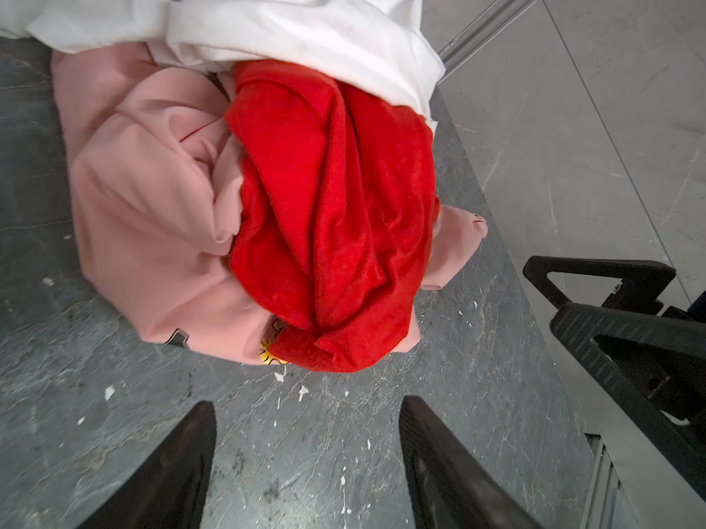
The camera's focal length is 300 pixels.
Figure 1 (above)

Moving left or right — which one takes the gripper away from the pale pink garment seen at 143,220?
right
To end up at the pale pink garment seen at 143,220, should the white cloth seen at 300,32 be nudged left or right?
left
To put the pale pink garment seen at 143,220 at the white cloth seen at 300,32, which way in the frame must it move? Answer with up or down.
up
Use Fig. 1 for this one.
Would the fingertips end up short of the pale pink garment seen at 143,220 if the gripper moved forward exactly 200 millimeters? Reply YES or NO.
NO
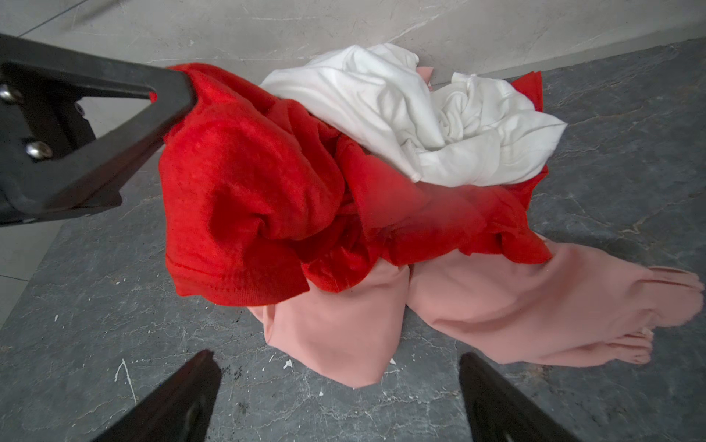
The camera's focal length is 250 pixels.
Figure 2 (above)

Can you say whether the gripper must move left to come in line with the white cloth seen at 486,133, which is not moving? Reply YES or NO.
NO
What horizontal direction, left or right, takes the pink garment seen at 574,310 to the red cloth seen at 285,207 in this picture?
left
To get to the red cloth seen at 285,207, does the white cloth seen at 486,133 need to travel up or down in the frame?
down
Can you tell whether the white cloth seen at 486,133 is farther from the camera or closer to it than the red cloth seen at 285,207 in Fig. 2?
farther
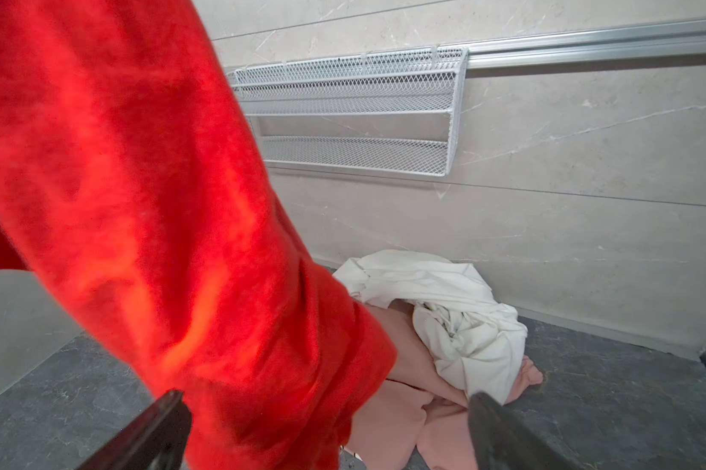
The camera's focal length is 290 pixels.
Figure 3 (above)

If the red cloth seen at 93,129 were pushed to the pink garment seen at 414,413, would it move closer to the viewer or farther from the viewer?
farther
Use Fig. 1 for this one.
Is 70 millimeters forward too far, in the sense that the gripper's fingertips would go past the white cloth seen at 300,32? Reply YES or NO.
NO
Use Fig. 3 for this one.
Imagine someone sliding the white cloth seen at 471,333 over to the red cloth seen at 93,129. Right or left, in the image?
left
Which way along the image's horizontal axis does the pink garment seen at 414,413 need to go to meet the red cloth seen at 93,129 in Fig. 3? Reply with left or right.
left
